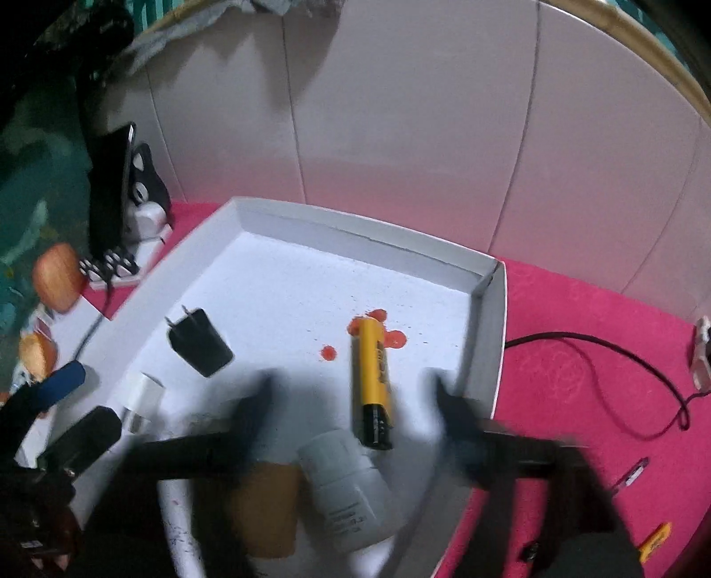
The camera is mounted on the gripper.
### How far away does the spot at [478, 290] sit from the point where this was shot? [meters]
0.201 m

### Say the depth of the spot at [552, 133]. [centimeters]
14.0 cm

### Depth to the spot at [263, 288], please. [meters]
0.218 m

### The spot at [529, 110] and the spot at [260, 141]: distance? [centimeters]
24.2 cm

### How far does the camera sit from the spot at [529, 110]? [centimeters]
13.6 cm

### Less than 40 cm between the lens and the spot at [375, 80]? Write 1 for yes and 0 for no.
1

